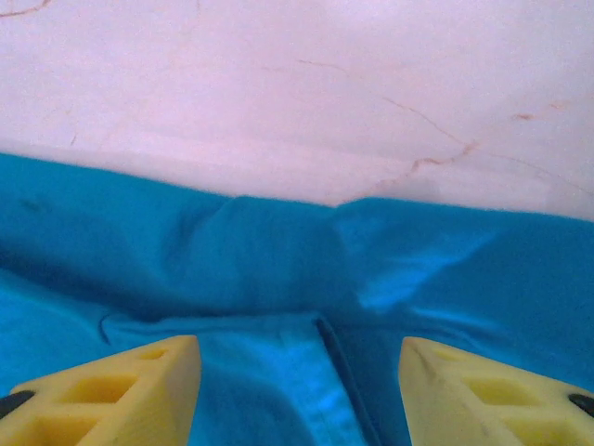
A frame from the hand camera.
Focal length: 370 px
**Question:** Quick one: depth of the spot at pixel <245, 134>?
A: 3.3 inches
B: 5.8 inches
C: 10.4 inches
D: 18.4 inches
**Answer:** B: 5.8 inches

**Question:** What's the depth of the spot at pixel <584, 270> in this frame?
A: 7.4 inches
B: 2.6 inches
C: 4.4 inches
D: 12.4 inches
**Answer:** C: 4.4 inches

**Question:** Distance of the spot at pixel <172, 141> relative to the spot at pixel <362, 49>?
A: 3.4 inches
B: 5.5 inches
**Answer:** A: 3.4 inches

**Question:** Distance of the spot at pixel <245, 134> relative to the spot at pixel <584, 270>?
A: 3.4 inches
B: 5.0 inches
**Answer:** B: 5.0 inches

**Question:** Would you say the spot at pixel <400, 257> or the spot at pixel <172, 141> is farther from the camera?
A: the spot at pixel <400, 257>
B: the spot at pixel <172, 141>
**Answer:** B: the spot at pixel <172, 141>

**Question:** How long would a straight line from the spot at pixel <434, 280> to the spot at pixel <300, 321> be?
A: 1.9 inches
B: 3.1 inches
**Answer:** A: 1.9 inches

